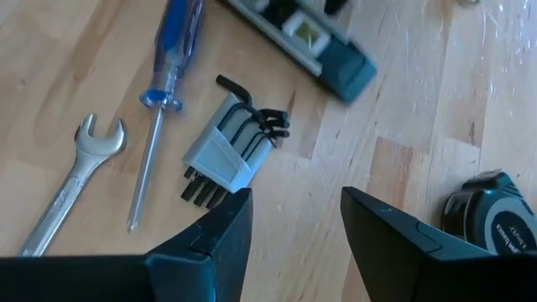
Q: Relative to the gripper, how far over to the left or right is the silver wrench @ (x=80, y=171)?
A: left 128 mm
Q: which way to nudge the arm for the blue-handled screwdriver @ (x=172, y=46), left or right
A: left
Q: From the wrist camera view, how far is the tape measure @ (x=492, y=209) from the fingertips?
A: about 139 mm
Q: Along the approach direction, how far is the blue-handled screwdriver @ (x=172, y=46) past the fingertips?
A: about 88 mm
